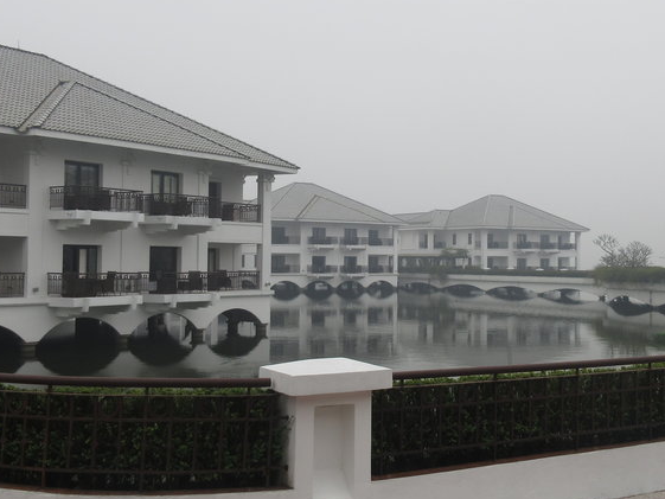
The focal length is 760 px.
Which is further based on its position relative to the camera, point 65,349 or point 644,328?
point 644,328

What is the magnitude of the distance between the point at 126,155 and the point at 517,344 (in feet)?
61.5

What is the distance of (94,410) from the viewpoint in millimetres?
5221

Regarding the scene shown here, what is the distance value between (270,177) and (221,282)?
4821 millimetres

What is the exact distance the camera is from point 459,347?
31098 mm

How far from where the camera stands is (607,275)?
5184 cm

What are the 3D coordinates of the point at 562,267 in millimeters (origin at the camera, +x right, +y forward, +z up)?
(22826, 74254, -1766)

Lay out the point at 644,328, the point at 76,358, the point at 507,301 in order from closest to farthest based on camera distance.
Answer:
the point at 76,358
the point at 644,328
the point at 507,301

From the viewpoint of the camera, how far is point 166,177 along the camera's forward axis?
2505 centimetres

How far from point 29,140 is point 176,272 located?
20.3 ft

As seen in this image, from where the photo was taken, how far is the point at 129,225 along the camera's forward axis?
23580mm

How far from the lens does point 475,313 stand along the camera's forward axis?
48341 millimetres

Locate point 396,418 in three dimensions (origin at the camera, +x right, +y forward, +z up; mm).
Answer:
(480, 5662, -1260)

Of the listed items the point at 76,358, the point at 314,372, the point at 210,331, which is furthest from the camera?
the point at 210,331

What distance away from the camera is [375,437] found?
5611mm

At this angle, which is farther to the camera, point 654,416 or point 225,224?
point 225,224

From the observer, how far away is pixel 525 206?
75.2m

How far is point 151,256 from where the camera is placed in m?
24.9

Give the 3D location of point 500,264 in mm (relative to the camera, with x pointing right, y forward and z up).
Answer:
(16107, 71815, -1471)

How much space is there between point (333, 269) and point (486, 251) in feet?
59.0

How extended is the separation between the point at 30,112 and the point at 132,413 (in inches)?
741

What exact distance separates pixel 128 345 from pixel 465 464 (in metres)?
21.4

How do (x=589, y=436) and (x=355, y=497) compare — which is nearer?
(x=355, y=497)
